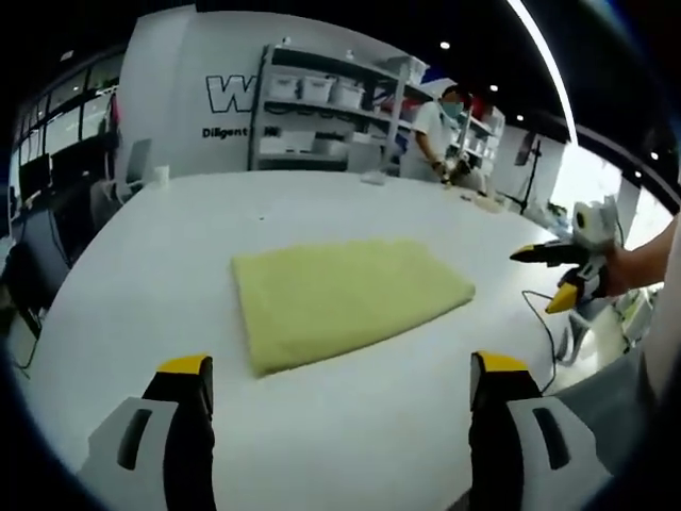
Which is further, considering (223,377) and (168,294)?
(168,294)

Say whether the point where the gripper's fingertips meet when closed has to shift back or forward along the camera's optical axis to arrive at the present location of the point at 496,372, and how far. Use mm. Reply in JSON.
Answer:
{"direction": "back", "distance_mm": 52}

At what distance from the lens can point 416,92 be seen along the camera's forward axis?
2.269 m

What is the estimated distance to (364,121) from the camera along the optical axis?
2.715 m

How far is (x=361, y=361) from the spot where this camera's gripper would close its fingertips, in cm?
12.5

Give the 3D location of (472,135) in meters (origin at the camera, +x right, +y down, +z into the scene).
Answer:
(2.474, -2.308, 3.420)

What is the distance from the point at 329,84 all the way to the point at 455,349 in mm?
2292

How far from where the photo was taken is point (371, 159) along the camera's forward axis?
233.9cm

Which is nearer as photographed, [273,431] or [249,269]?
[273,431]

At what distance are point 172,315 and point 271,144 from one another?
6.761ft

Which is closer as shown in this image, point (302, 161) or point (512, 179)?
point (302, 161)

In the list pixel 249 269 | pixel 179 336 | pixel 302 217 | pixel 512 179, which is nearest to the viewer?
pixel 179 336

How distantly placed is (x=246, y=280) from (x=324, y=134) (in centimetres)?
275.9

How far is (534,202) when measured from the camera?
236.4 centimetres

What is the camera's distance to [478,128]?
3.324 m

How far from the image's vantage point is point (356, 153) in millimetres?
2253

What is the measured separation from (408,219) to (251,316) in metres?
0.534

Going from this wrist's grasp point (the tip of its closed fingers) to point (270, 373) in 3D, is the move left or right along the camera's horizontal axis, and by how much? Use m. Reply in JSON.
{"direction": "left", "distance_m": 0.072}

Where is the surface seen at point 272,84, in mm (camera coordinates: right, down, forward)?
(-661, -1562, 1562)

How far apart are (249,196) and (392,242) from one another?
0.442m

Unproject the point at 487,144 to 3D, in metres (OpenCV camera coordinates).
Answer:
(2.971, -2.306, 3.603)

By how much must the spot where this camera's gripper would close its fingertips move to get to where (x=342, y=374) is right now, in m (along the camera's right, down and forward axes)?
(-0.001, 0.072, 0.087)

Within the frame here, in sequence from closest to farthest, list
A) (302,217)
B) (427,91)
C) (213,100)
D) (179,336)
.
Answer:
(179,336) → (302,217) → (213,100) → (427,91)

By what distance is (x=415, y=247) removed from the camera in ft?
1.628

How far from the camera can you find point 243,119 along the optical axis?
2018mm

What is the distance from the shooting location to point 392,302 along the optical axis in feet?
1.054

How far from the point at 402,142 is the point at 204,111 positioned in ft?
9.268
